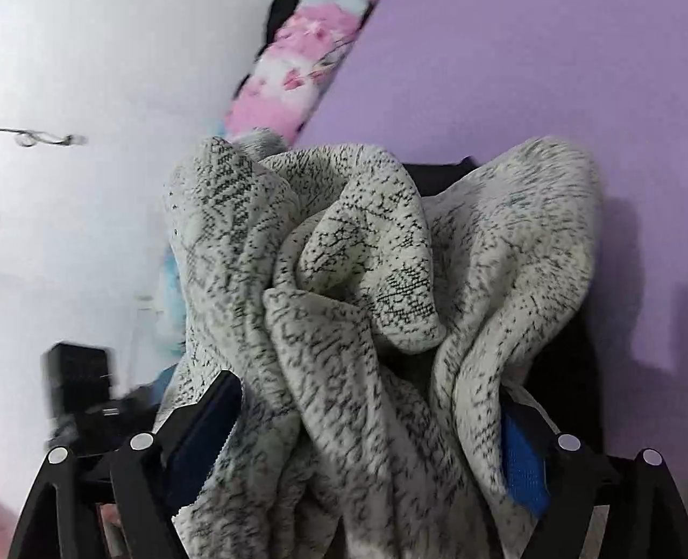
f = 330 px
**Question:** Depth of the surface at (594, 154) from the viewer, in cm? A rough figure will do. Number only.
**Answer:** 17

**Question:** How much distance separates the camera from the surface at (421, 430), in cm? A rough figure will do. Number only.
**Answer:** 9

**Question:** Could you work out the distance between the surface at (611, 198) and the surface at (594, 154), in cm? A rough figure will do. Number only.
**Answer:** 4

